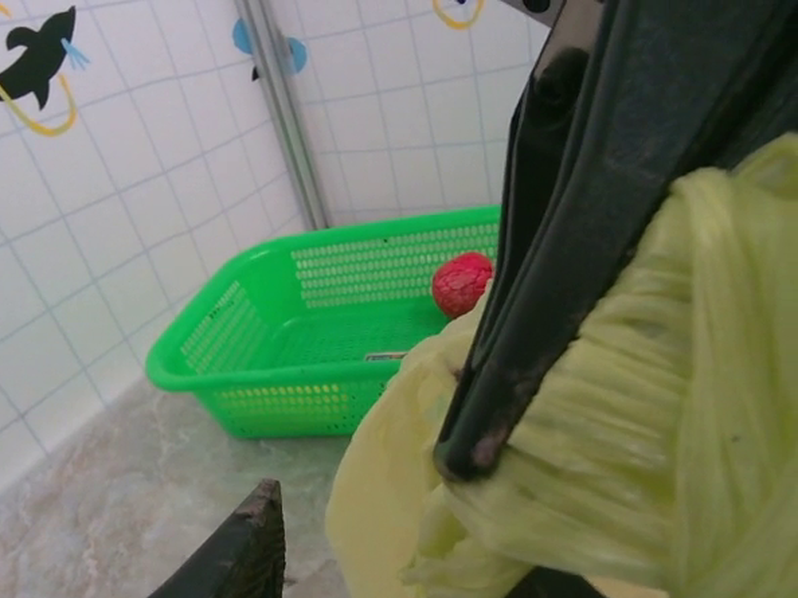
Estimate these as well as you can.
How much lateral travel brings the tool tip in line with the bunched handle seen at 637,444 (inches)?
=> 1.0 inches to the right
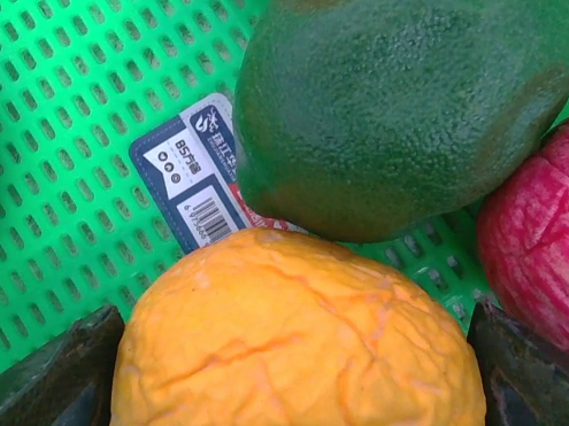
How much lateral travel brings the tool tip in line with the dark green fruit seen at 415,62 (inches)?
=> 0.8 inches to the right
